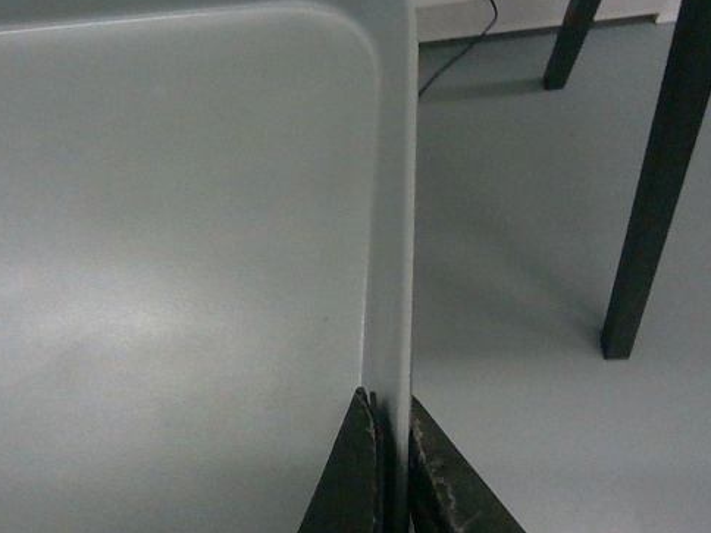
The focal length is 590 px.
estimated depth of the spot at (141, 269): 11.9 cm
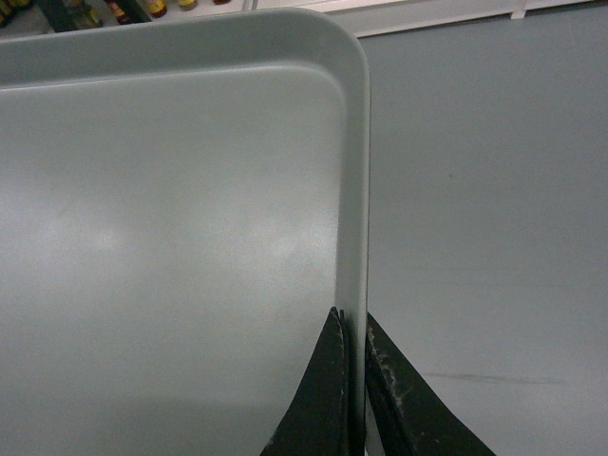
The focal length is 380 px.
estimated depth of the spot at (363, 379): 8.1 cm
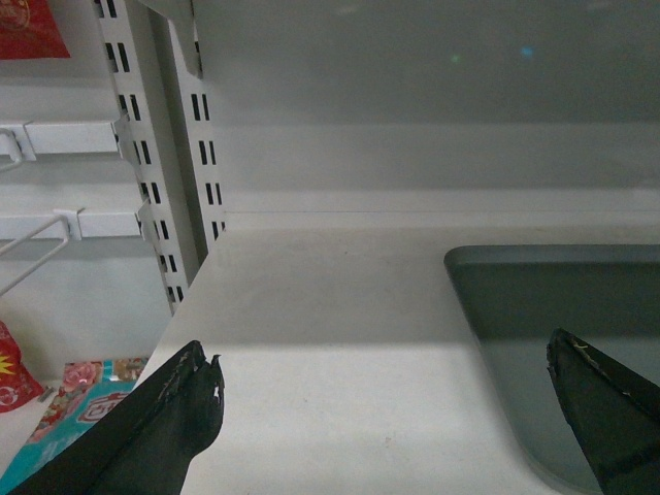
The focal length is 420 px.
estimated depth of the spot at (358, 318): 35.6 cm
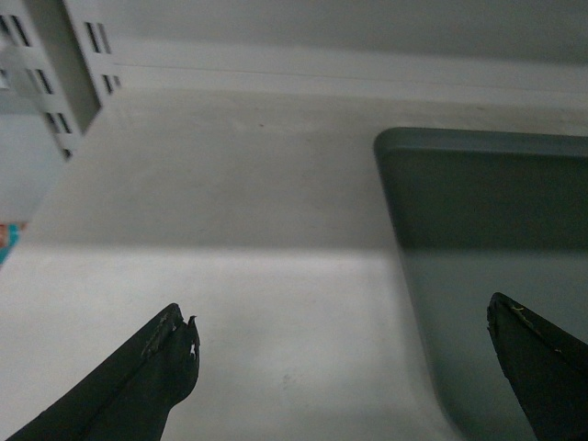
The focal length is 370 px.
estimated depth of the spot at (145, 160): 29.9 cm
